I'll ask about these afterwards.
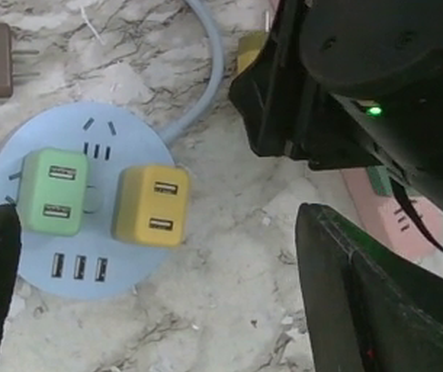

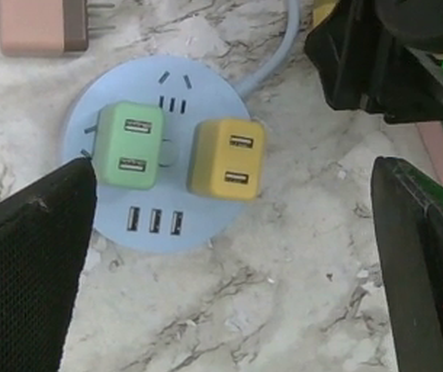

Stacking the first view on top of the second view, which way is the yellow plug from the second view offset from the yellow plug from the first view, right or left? right
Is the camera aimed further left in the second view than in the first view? yes
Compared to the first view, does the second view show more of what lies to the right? no
